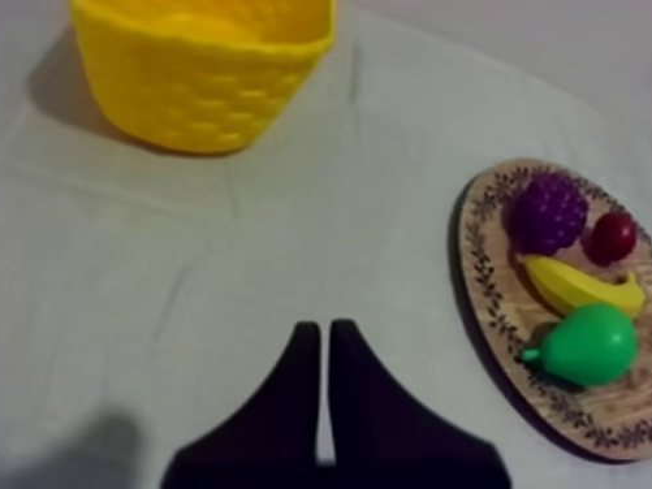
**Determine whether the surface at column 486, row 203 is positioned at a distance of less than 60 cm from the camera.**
yes

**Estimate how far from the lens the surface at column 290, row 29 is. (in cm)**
approximately 45.9 cm

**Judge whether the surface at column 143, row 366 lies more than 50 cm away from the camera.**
no

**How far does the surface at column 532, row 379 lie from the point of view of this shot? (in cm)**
approximately 34.9 cm

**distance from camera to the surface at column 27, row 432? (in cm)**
approximately 22.8 cm

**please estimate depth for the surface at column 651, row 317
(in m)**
approximately 0.451 m

